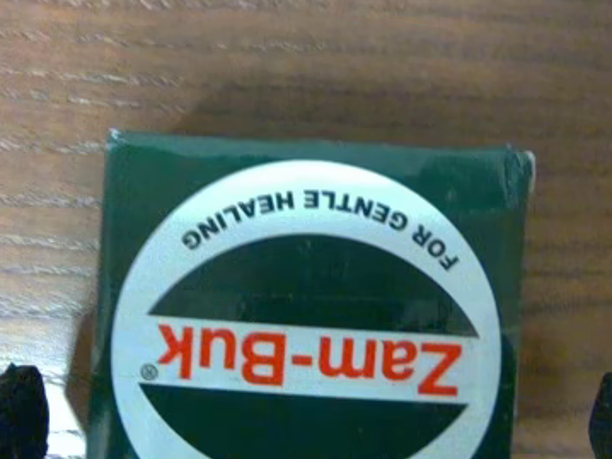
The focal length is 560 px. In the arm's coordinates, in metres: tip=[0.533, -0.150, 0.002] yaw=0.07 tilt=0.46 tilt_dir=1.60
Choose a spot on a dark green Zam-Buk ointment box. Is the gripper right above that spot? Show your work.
Dark green Zam-Buk ointment box: pixel (309, 325)
Where the gripper would land: (316, 416)
Offset right in the image ≈ -0.002 m
Offset up in the image ≈ 0.018 m
Image right, in the arm's axes = (cos(yaw), sin(yaw)) = (cos(0.07), sin(0.07)) = (0.998, 0.070)
Image up, in the arm's axes = (-sin(yaw), cos(yaw)) = (-0.070, 0.998)
Move = offset right × image right + offset up × image up = -0.002 × (0.998, 0.070) + 0.018 × (-0.070, 0.998) = (-0.003, 0.018) m
Target = tip + move = (0.533, -0.150) + (-0.003, 0.018) = (0.530, -0.132) m
Distance to move = √((-0.003)² + 0.018²) = 0.018 m
Lined up (within 0.02 m)? 0.018 < 0.02, so yes
